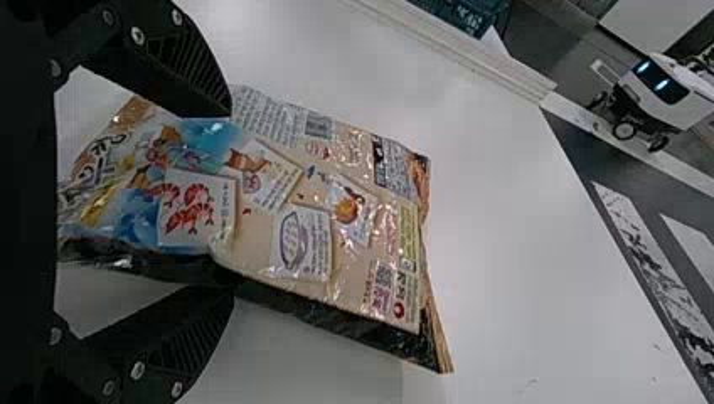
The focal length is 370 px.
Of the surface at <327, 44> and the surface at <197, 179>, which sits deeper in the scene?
I think the surface at <327, 44>.

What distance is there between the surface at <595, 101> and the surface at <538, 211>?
My estimate is 443.9 centimeters.

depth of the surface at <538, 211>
About 41.3 centimeters.

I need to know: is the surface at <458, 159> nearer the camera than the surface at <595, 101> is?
yes

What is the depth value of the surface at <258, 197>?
Roughly 17.2 centimeters.

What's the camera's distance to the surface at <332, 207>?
Its depth is about 19.2 centimeters.

